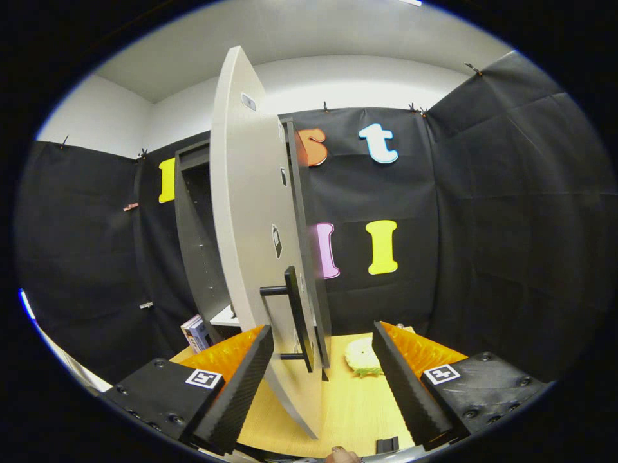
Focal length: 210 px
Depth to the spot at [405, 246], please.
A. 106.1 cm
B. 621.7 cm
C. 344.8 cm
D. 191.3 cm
A
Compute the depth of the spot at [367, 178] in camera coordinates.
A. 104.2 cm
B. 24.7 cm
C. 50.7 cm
A
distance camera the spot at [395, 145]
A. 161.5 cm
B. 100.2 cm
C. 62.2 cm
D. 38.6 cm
B
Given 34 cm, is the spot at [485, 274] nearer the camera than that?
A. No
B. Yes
A
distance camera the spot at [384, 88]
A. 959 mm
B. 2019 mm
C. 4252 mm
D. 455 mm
A
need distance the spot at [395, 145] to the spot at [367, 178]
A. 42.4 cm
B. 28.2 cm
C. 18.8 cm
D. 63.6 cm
B
